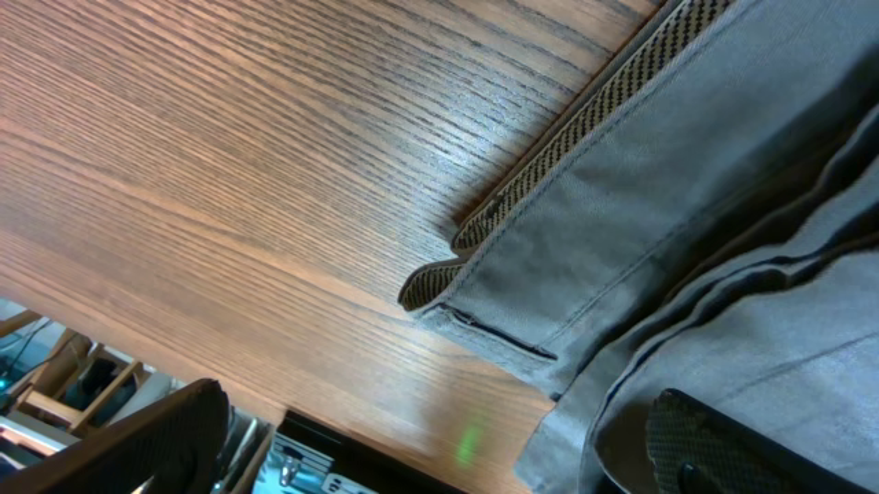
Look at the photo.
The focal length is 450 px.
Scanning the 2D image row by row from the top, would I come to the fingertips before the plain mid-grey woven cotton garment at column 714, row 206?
no
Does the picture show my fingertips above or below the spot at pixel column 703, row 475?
above
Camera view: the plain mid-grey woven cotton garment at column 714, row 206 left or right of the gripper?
right
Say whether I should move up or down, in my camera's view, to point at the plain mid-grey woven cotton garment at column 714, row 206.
up
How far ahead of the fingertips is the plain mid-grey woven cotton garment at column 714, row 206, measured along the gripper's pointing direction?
1.8 inches
